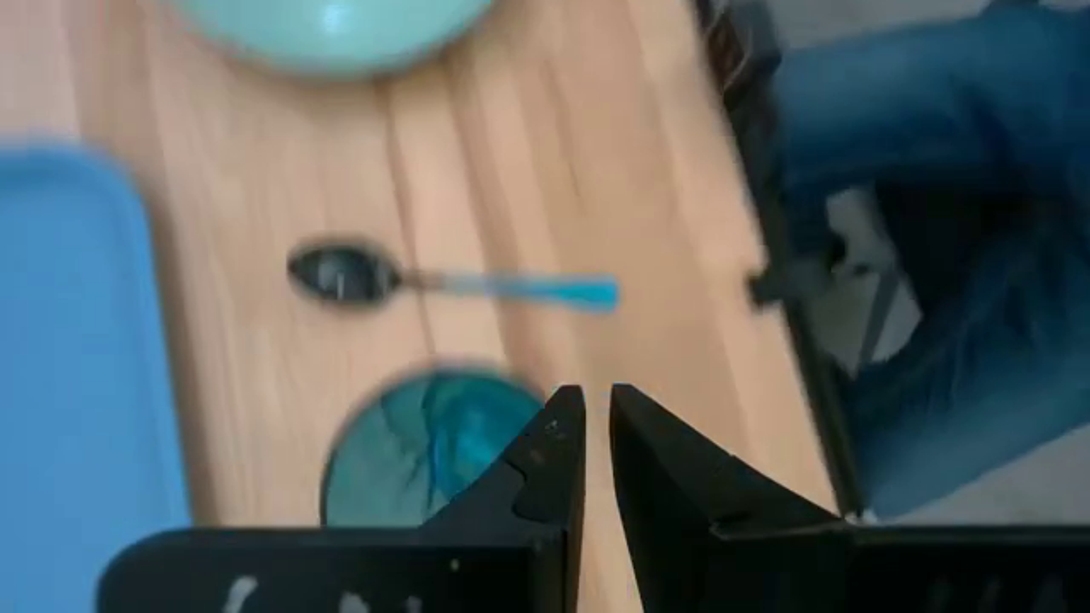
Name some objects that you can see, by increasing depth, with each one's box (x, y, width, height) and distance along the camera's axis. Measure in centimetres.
- blue tray: [0, 145, 191, 468]; 32.4 cm
- teal glass cup: [322, 366, 221, 162]; 33.6 cm
- spoon with blue handle: [288, 240, 332, 73]; 33.7 cm

